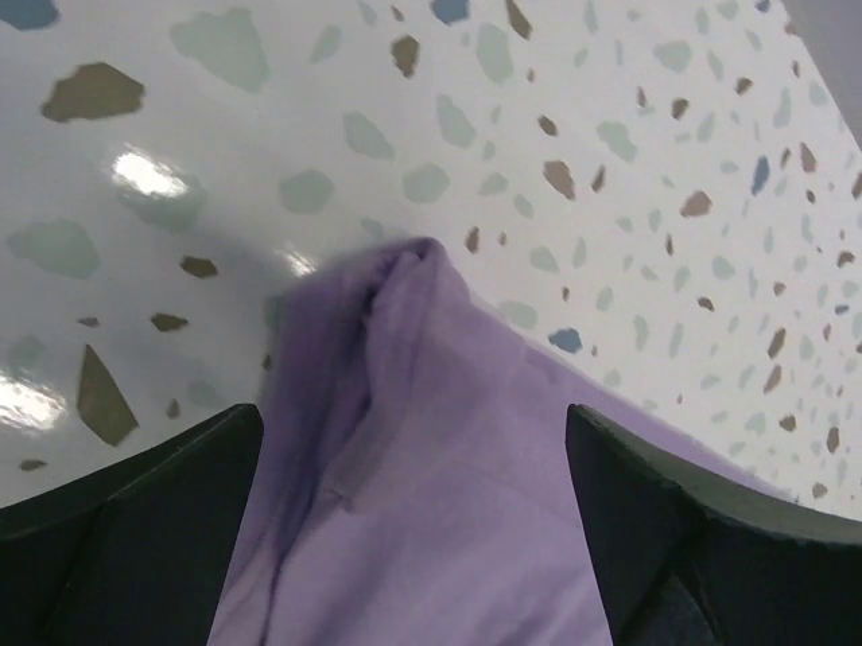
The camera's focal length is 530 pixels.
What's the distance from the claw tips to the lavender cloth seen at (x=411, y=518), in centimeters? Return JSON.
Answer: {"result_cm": 9.1}
